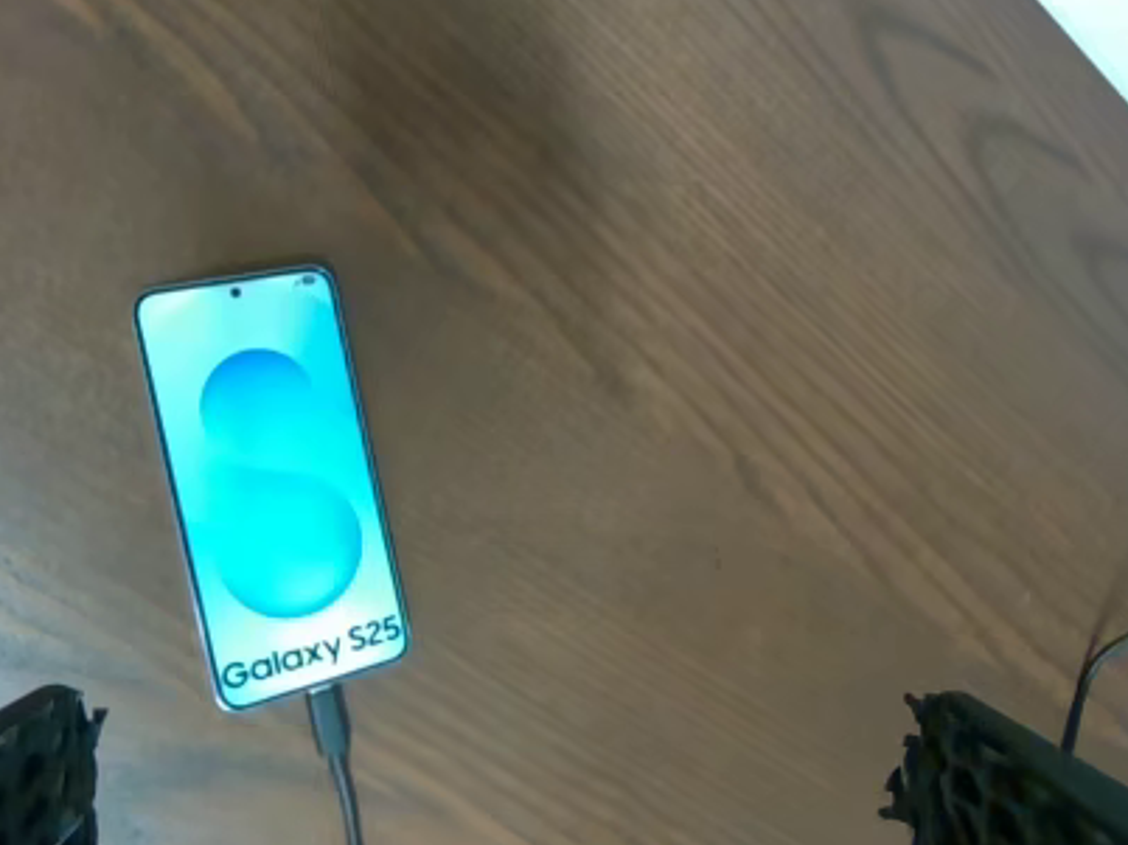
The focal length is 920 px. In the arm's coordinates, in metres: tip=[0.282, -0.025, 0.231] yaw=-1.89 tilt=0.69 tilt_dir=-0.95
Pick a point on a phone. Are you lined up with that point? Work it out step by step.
Phone: pixel (245, 341)
Going straight down, the gripper lands at: (190, 575)
Offset right in the picture: about 0.015 m
Offset up in the picture: about 0.080 m
Picture right, in the arm's axes = (cos(yaw), sin(yaw)) = (cos(-1.89), sin(-1.89)) = (-0.314, -0.949)
Picture up, in the arm's axes = (-sin(yaw), cos(yaw)) = (0.949, -0.314)
Move = offset right * picture right + offset up * picture up = 0.015 * (-0.314, -0.949) + 0.080 * (0.949, -0.314) = (0.071, -0.039) m
New position = tip + move = (0.282, -0.025) + (0.071, -0.039) = (0.353, -0.064) m
Distance to move = sqrt(0.071^2 + (-0.039)^2) = 0.081 m
Lined up (within 0.02 m)? 0.081 >= 0.02, so no
